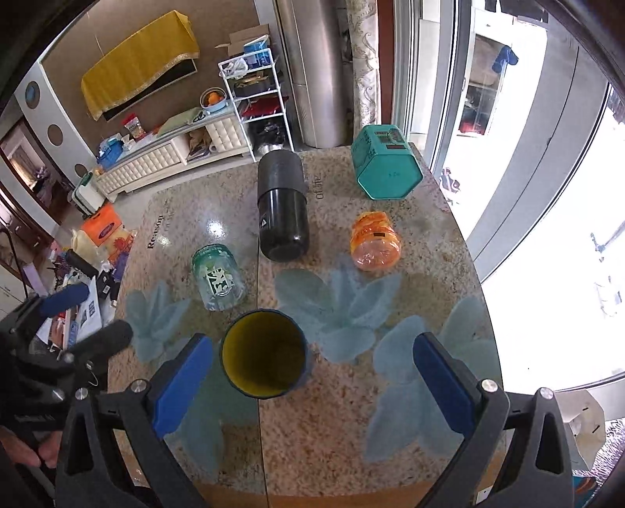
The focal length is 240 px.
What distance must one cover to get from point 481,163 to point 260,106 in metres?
1.673

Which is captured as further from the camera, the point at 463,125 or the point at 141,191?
the point at 141,191

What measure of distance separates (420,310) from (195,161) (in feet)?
6.721

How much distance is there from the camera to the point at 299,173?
361mm

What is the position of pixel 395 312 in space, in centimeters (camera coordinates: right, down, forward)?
(10.7, 6.1, 30.0)

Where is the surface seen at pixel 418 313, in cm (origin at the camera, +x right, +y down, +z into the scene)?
(13.8, 6.4, 29.3)

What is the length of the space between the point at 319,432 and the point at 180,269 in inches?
13.42

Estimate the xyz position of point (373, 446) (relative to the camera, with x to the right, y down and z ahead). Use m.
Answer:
(0.070, 0.217, 0.222)

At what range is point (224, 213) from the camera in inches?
16.68

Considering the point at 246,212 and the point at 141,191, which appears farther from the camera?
the point at 141,191

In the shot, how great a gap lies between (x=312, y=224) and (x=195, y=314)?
235mm

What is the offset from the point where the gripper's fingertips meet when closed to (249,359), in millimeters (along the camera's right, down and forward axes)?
(-70, 62, 104)

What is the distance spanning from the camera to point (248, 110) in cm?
143.1

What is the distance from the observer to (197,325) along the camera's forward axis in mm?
326

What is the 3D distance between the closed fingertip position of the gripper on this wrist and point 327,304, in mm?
189

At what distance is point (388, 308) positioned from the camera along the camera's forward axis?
30.3cm

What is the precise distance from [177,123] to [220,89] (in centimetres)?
43.1

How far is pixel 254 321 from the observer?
210mm

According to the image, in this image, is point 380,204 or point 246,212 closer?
point 380,204

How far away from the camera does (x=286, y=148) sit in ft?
5.502

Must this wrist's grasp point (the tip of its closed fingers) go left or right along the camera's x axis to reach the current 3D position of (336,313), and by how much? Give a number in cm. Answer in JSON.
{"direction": "right", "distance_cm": 2.8}

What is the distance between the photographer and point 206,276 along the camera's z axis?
0.288 m

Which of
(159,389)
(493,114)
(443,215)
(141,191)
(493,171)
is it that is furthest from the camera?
(141,191)

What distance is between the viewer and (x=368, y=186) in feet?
1.181

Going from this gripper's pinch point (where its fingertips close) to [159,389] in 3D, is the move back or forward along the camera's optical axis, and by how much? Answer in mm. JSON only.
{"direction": "back", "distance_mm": 66}

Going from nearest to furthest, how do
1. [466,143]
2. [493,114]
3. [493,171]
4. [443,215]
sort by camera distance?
1. [443,215]
2. [493,114]
3. [493,171]
4. [466,143]

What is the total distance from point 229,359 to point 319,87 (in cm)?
157.2
